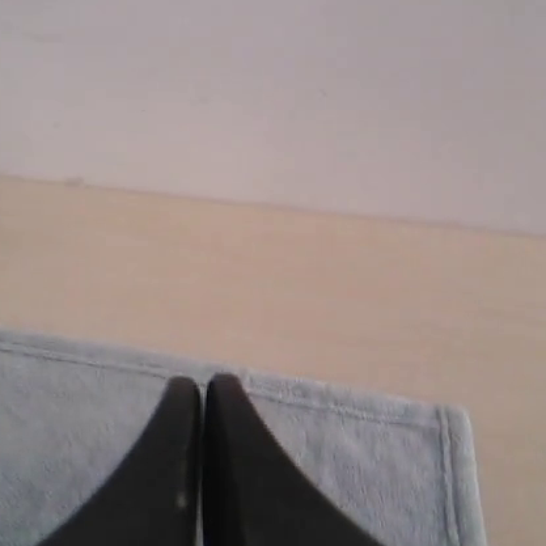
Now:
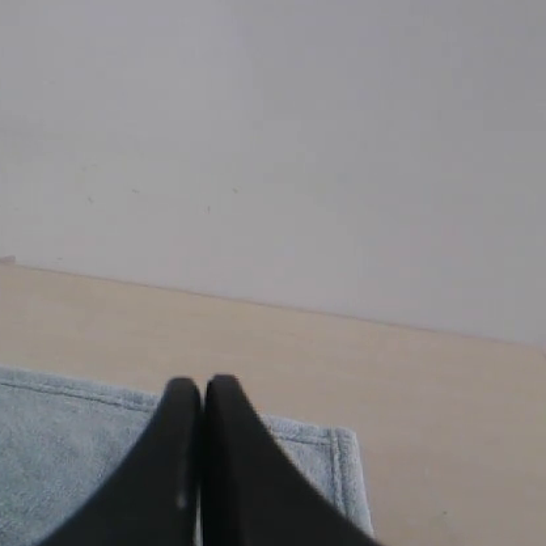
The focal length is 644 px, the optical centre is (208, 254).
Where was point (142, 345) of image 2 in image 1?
[226, 296]
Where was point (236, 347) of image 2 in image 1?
[330, 292]
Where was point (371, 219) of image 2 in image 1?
[495, 128]
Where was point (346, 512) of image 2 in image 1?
[457, 524]
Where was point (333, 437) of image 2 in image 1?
[442, 420]
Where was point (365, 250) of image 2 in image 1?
[485, 163]
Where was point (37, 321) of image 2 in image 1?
[114, 271]
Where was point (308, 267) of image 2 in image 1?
[413, 184]
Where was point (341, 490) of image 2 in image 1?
[451, 494]
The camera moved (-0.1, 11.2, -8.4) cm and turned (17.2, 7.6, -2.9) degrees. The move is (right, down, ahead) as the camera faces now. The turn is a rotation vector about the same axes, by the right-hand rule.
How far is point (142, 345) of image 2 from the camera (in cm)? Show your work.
Match in image 1: (226, 296)
Lens distortion: small
Without the rotation = (226, 296) rotated by (-17.2, -7.6, 2.9) degrees = (130, 500)
Shift in y = 500 - 345 = 155 px
Pixels from centre = 500 - 254 = 246 px
Depth = (focal length * move down - pixels from centre * move ahead) / shift = (644 * 11.2 - 246 * (-8.4)) / 155 = (7212.8 - (-2066.4)) / 155 = 9279.2 / 155 = 59.9 cm
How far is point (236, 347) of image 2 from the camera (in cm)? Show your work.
Match in image 1: (330, 292)
Lens distortion: small
Without the rotation = (330, 292) rotated by (-17.2, -7.6, 2.9) degrees = (240, 498)
Shift in y = 498 - 347 = 151 px
Pixels from centre = 498 - 254 = 244 px
Depth = (focal length * move down - pixels from centre * move ahead) / shift = (644 * 11.2 - 244 * (-8.4)) / 151 = (7212.8 - (-2049.6)) / 151 = 9262.4 / 151 = 61.3 cm
